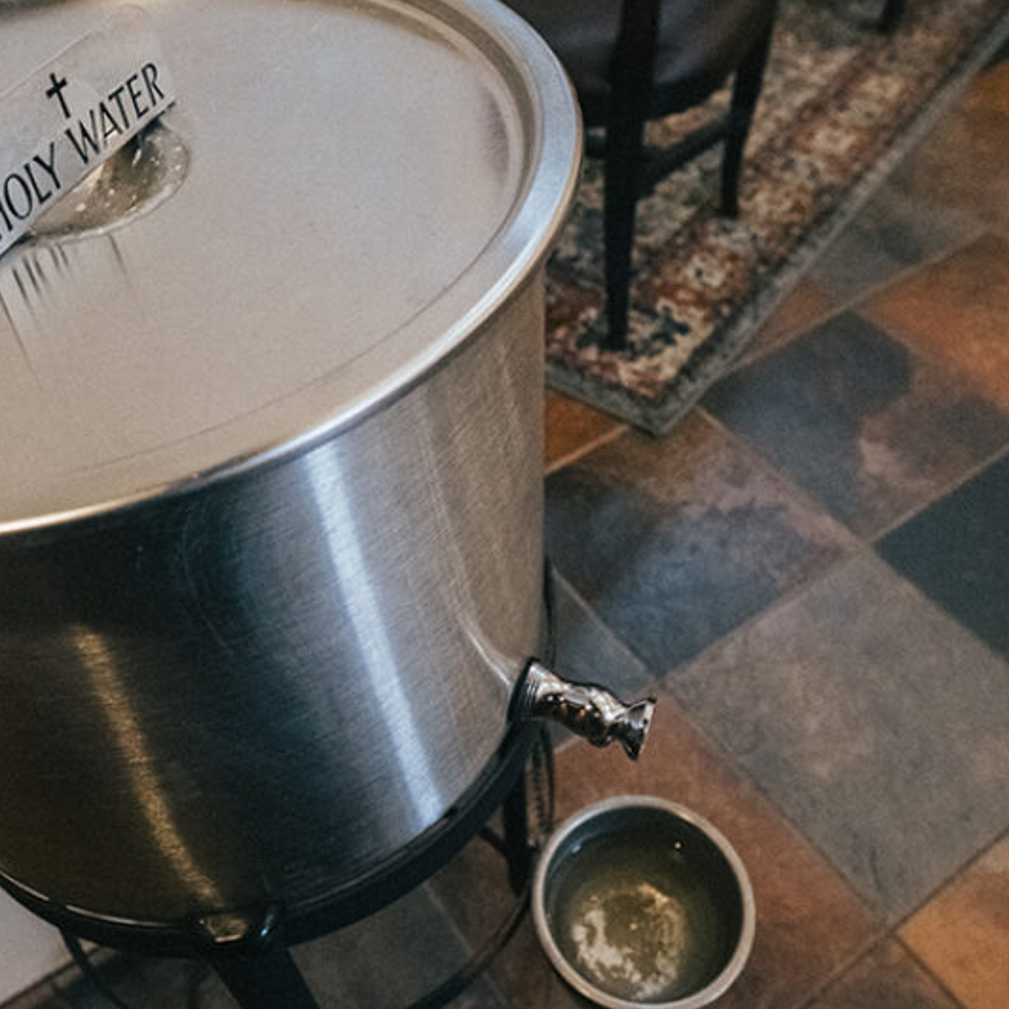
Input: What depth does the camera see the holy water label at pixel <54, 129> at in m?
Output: That's 0.65 m.
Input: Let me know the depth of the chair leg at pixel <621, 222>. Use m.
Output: That's 1.71 m.
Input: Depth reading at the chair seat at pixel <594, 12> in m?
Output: It's roughly 1.61 m from the lens.
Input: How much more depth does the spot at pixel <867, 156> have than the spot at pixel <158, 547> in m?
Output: About 1.61 m further away.
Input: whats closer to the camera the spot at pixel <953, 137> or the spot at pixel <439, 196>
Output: The spot at pixel <439, 196> is closest.
